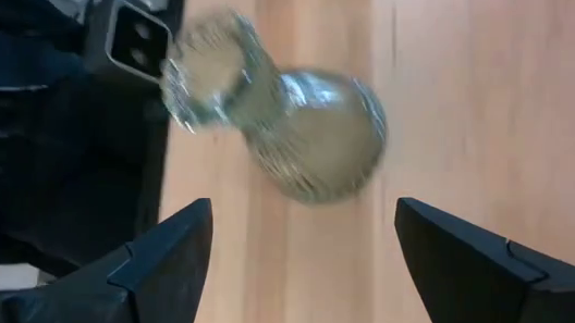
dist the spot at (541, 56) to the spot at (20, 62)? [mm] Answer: around 490 mm
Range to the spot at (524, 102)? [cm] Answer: around 14.4 cm
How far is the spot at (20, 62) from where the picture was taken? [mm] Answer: around 397 mm
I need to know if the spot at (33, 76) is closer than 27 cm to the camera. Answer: no
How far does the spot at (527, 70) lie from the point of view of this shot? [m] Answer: around 0.145 m
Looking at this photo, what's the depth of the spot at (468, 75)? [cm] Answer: around 15.5 cm
